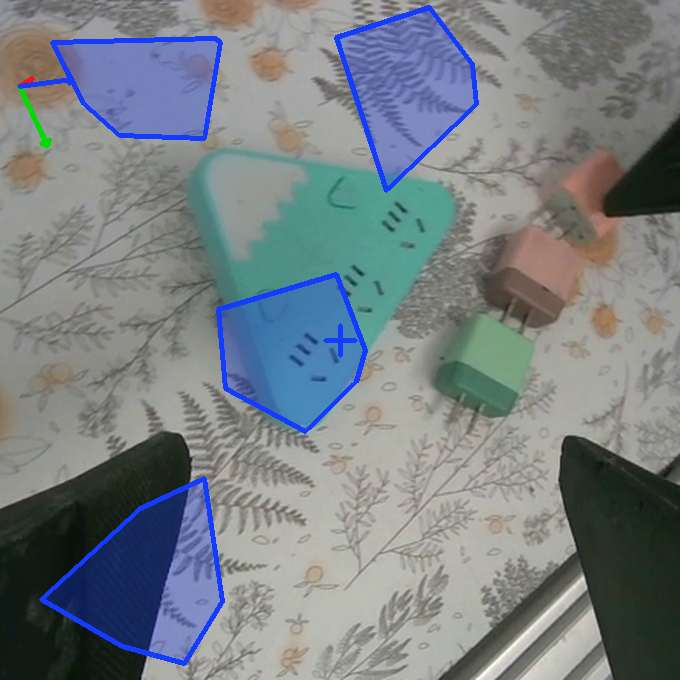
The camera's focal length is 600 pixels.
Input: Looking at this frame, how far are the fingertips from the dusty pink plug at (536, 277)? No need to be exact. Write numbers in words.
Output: twenty-two centimetres
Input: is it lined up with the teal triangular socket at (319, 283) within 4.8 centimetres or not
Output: no
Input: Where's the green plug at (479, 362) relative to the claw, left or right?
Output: right
